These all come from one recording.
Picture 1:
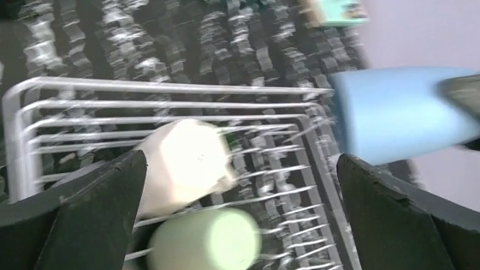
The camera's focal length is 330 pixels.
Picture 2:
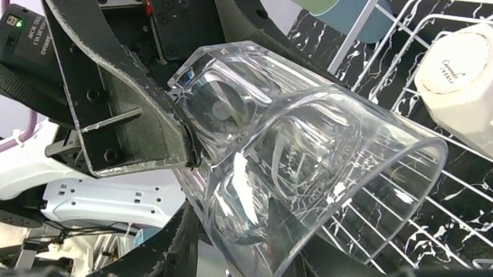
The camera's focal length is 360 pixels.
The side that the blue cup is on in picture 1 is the right.
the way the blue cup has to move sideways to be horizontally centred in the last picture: left.
